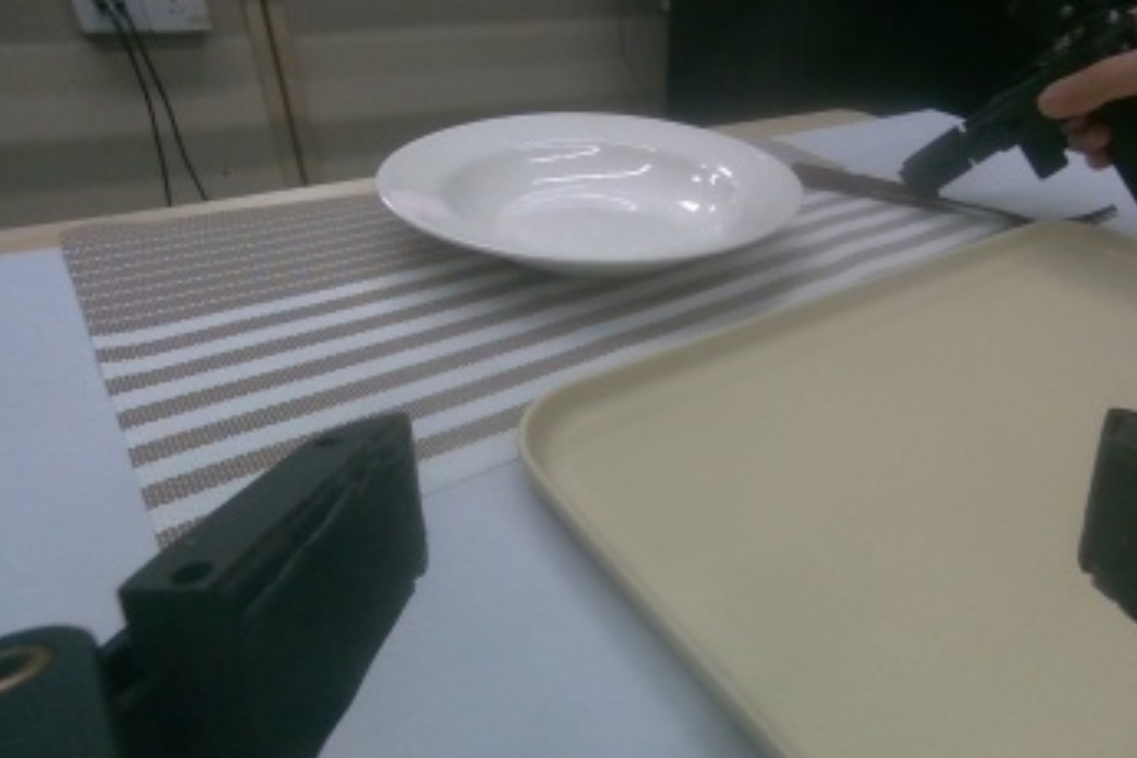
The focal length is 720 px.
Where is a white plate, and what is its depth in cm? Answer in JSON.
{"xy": [591, 186], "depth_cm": 42.5}
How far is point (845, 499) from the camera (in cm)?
22.8
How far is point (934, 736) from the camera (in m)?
0.165
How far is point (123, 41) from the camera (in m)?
1.121
